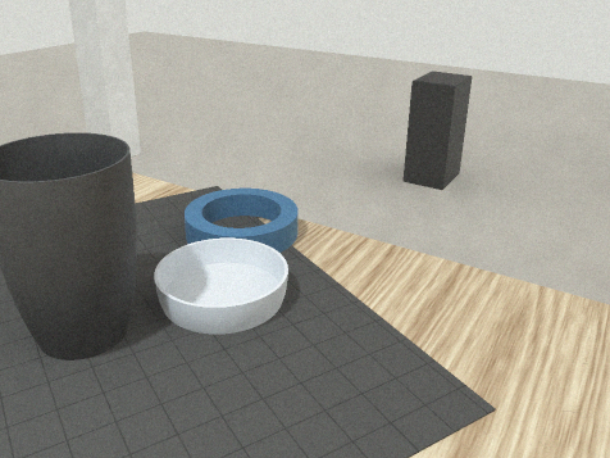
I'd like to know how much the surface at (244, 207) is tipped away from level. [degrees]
Approx. 90 deg
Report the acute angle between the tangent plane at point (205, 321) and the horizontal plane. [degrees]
Approx. 81 deg
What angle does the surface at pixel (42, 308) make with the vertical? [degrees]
Approx. 8 deg
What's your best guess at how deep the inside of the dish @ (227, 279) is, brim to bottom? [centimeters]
Approx. 2.1 cm
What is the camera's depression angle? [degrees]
Approx. 27 deg
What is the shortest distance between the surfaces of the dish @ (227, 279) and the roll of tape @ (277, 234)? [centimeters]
Approx. 0.6 cm
